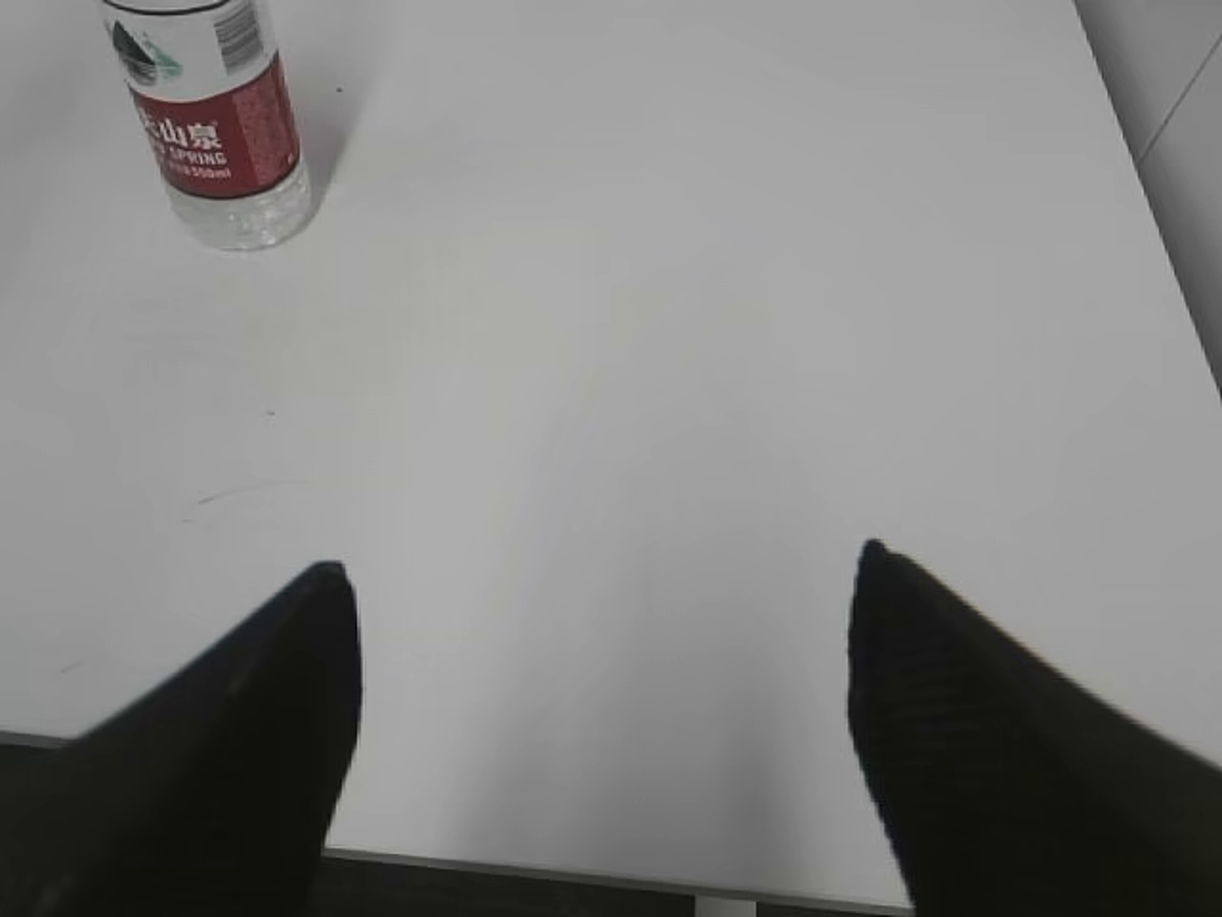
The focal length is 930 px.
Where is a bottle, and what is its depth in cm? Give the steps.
Location: (210, 125)
Edges: (147, 137), (286, 90)
Size in pixels = √((286 − 147)² + (137 − 90)²) = 147 px
Actual size ≈ 6.2 cm
Distance = focal length × actual size / size in pixels = 930 × 6.2 / 147 = 39.2 cm
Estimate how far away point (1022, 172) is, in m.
0.53
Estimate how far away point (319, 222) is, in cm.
47.1
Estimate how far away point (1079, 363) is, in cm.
44.5
